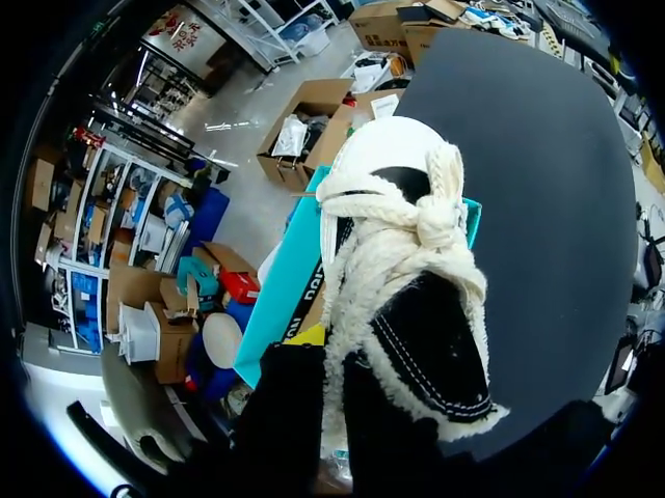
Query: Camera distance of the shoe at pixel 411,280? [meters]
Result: 0.071
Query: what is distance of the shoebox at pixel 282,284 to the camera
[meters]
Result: 0.311
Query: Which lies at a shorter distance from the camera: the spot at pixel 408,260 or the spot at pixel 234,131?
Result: spot at pixel 408,260
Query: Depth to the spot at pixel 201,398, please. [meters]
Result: 1.055
